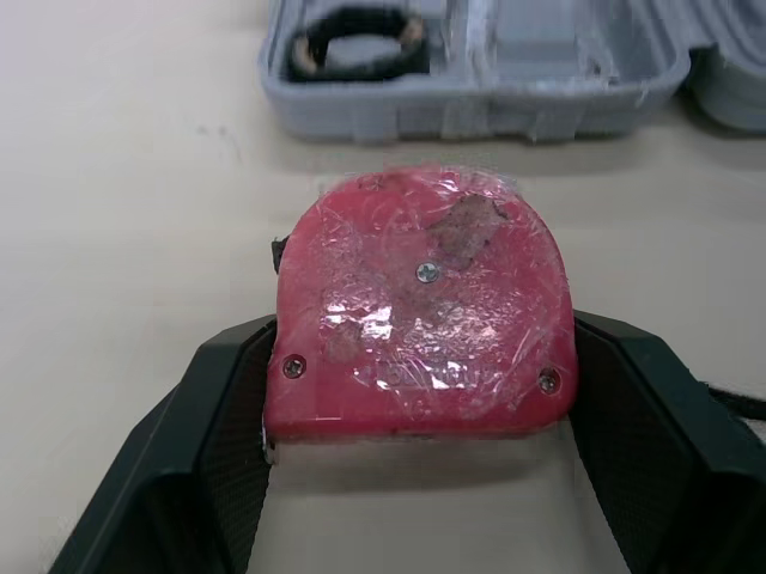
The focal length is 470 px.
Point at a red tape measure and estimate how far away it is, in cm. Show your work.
Pixel: (419, 300)
Opposite edges: (276, 308), (569, 298)
Apparent size = √((569 - 276)² + (308 - 298)²) = 293 px
Actual size ≈ 5.5 cm
Depth = focal length · actual size / apparent size = 470 · 5.5 / 293 = 8.8 cm
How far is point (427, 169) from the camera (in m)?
0.102
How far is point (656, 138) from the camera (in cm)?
13.5
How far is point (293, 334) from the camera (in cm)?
8.5
